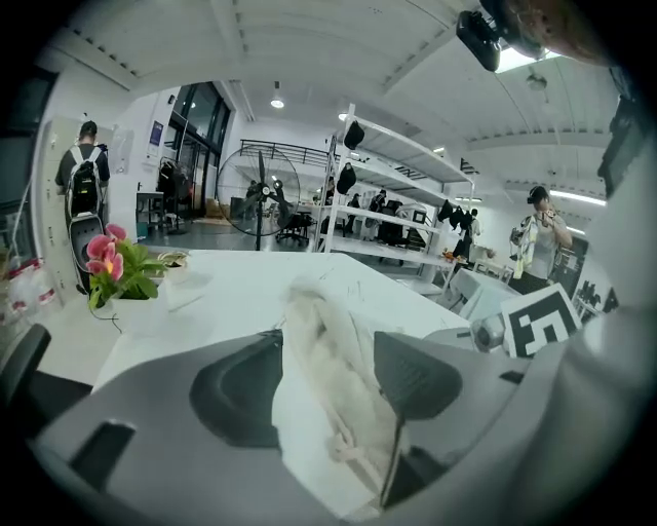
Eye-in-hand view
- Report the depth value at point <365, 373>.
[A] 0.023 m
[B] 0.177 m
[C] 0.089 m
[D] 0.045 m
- [B] 0.177 m
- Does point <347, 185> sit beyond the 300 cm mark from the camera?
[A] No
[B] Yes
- [A] No
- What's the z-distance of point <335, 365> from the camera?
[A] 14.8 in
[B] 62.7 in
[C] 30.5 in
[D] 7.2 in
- [D] 7.2 in
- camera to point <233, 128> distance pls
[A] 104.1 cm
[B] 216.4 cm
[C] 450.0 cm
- [C] 450.0 cm
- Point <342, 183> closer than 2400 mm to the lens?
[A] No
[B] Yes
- [B] Yes
